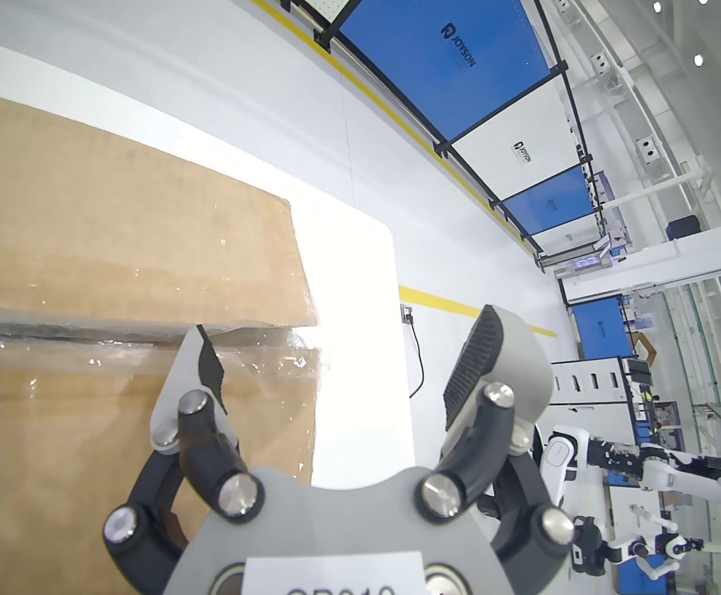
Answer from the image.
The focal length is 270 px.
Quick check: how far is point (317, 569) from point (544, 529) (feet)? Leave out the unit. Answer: 0.2
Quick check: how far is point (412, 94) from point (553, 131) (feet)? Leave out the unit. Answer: 4.9
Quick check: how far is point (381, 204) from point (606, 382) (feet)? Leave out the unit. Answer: 7.6
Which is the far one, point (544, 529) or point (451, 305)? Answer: point (451, 305)
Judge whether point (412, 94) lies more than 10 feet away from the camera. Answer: No
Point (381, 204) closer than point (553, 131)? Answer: Yes
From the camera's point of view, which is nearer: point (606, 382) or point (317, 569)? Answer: point (317, 569)
